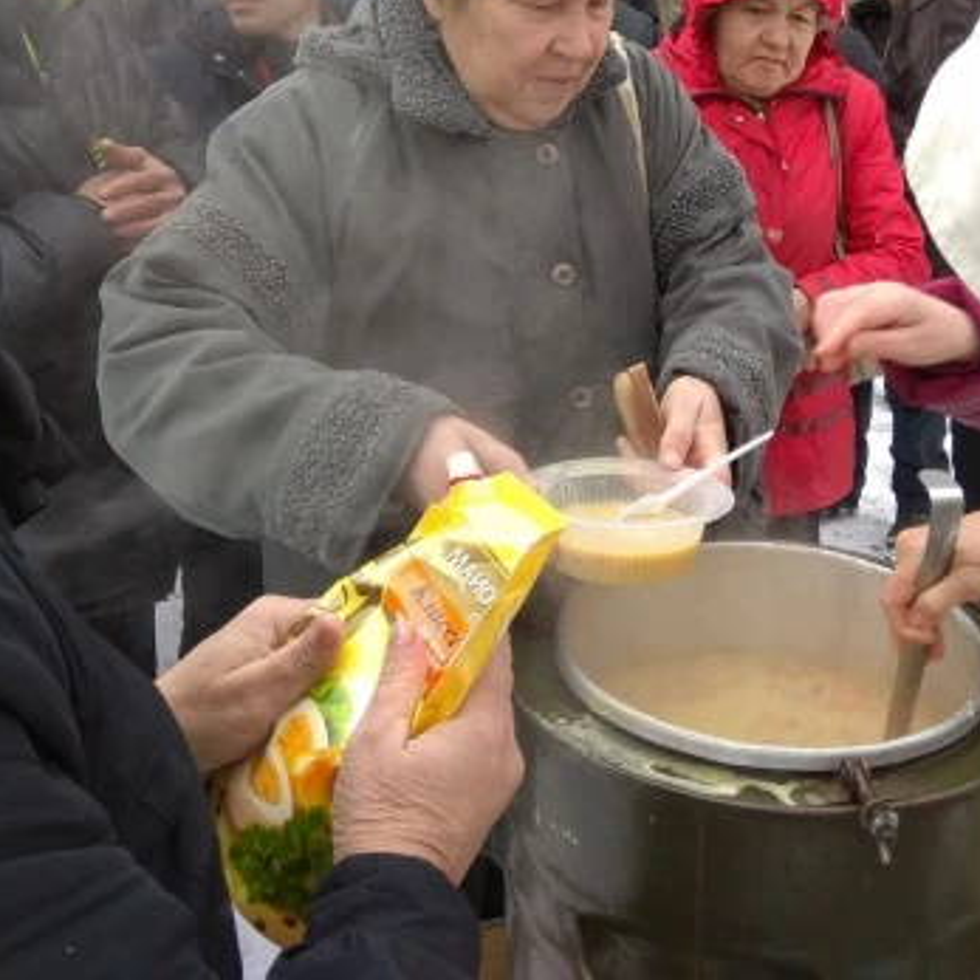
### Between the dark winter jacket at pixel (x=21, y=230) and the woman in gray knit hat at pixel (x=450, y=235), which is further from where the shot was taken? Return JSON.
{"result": "dark winter jacket"}

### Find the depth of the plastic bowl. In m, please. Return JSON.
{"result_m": 1.42}

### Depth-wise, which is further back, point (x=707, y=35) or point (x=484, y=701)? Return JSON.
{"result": "point (x=707, y=35)"}

